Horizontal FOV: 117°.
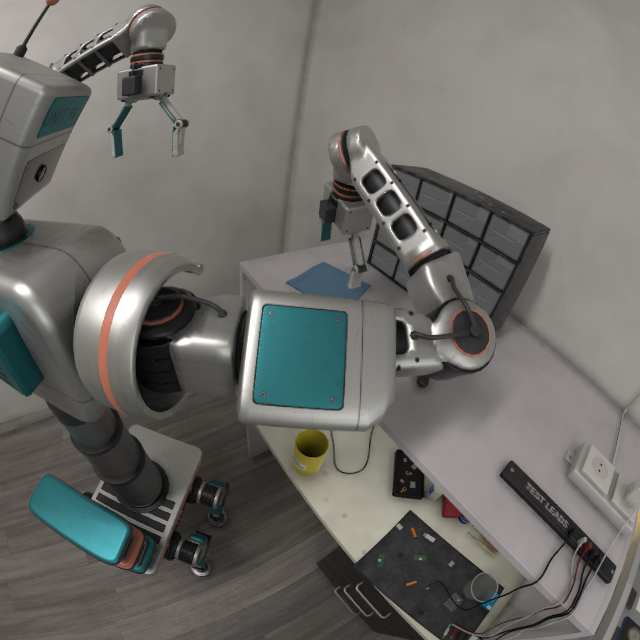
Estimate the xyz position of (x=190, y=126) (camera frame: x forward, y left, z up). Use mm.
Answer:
(1073, 550, 821)

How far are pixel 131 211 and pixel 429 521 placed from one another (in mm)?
1566

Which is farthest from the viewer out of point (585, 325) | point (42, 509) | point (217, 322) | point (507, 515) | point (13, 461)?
point (13, 461)

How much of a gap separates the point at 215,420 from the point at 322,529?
0.833 meters

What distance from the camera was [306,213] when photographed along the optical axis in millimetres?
1512

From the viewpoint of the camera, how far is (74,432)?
1.560 ft

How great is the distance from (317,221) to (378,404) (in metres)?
1.285

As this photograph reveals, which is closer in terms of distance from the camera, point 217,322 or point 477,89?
point 217,322

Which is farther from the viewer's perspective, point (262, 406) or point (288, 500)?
point (288, 500)

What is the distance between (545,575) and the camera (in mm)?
268

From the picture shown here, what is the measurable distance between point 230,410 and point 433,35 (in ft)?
6.512

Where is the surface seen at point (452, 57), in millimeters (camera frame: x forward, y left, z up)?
(651, -402, 796)

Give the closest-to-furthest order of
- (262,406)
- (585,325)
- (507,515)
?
(262,406) < (507,515) < (585,325)

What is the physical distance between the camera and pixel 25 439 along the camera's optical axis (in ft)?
3.895

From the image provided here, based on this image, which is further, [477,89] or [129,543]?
[477,89]

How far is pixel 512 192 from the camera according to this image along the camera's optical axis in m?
0.694

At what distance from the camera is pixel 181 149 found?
0.471 m

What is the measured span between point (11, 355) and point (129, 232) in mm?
1158

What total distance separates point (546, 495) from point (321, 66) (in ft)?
5.384

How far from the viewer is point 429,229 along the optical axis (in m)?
0.389

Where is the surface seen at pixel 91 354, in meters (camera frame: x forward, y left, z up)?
(0.247, 0.222, -0.034)

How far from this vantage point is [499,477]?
413 mm

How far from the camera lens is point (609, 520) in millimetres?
318
